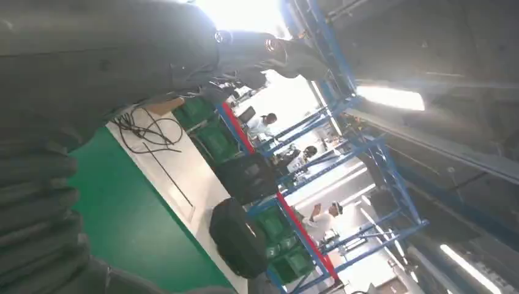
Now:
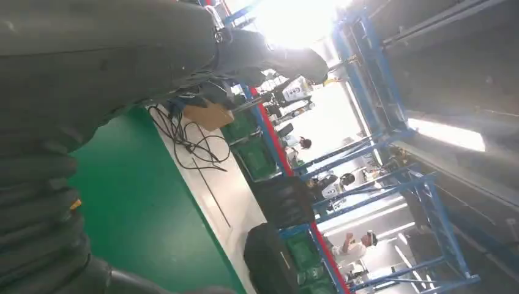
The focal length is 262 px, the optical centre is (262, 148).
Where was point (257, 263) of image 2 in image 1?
[224, 236]
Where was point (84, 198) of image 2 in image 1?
hidden
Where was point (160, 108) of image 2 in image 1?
hidden
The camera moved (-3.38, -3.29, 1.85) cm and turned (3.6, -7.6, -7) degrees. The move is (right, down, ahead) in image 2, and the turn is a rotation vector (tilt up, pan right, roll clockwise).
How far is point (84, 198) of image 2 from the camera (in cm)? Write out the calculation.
Match in image 1: hidden, so can't triangulate
Depth by eye ~ 38.6 cm
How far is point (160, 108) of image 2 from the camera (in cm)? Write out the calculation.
Match in image 1: hidden, so can't triangulate
Depth by eye ~ 77.9 cm
